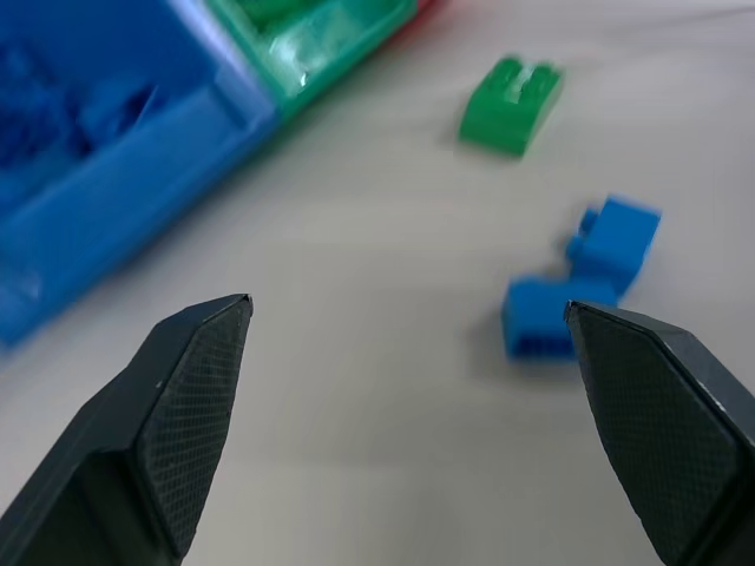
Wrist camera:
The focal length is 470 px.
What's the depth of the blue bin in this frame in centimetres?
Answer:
Approximately 13.9 centimeters.
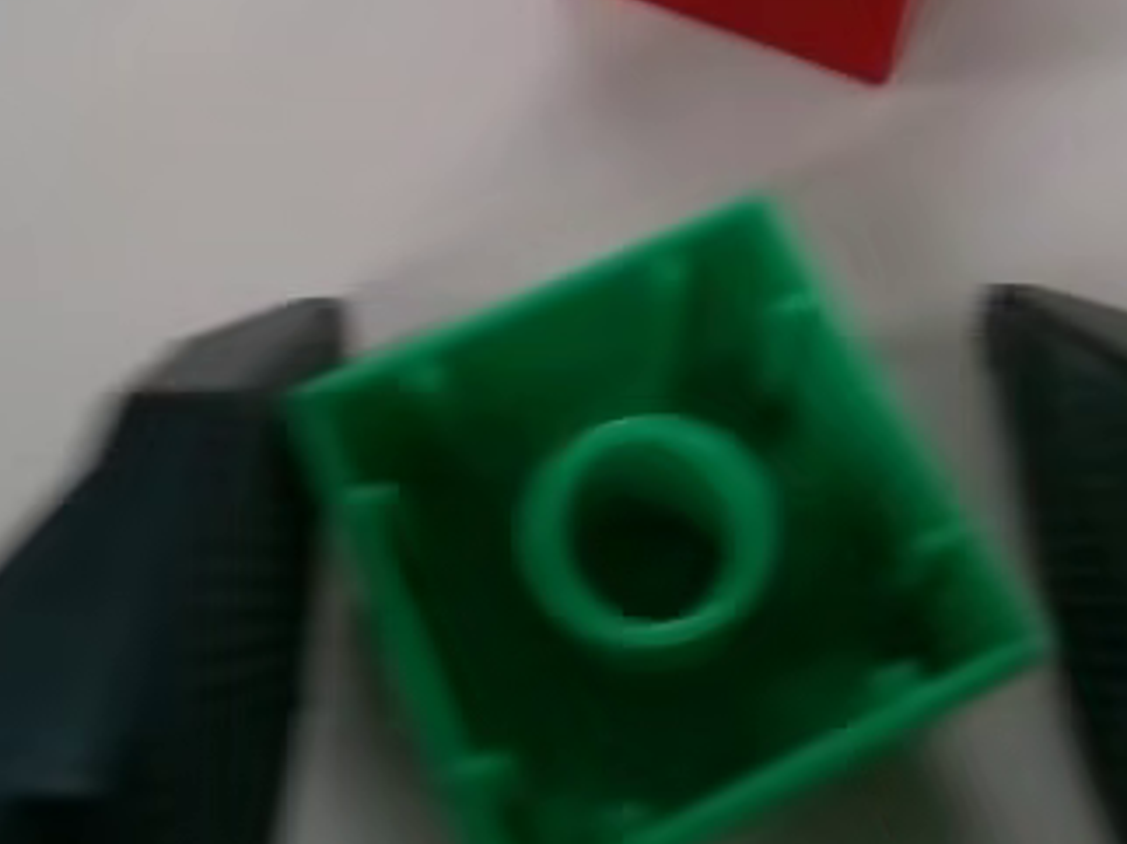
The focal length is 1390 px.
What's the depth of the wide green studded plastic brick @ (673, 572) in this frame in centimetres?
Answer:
Approximately 8.6 centimeters.
